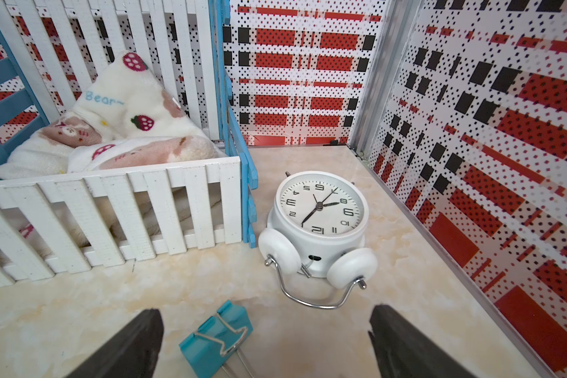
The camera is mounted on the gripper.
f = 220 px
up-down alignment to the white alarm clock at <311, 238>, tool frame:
4.1 centimeters down
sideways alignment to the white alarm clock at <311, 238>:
4.4 centimeters right
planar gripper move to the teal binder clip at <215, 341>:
3.6 centimeters left, then 7.5 centimeters down
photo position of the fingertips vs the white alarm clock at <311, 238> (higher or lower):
lower
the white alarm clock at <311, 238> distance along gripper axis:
11.3 centimeters
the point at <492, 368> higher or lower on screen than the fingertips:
lower
